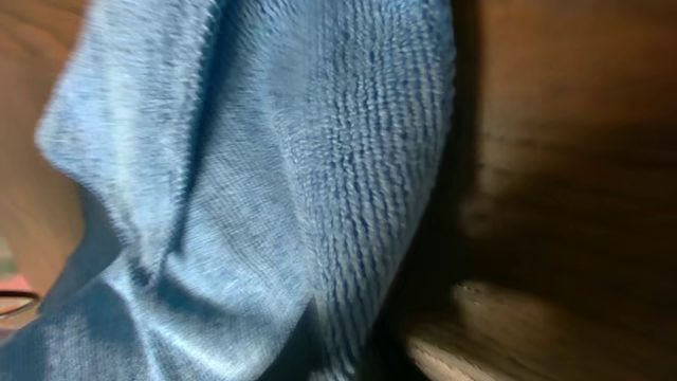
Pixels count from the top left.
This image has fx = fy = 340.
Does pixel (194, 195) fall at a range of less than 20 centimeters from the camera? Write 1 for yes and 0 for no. 1
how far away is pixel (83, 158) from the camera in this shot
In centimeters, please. 16.0 centimeters
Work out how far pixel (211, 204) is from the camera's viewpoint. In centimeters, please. 11.5 centimeters
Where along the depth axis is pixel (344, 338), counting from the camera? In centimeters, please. 7.5 centimeters
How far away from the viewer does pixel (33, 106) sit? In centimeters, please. 25.5 centimeters
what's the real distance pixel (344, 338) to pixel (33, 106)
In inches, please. 12.1 inches
